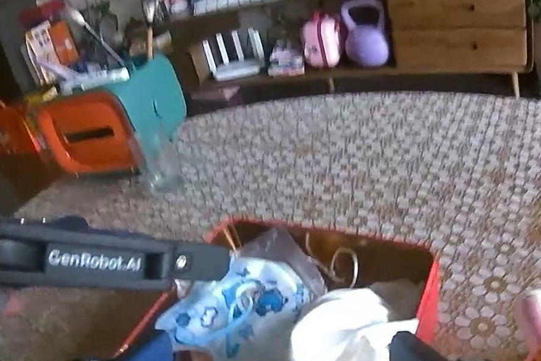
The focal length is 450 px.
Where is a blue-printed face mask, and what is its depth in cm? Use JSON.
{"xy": [240, 318], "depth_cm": 29.4}
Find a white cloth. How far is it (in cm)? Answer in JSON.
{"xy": [338, 360], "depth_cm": 23.1}
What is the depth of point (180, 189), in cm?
56.2
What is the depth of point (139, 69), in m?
0.57
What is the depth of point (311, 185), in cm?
50.3
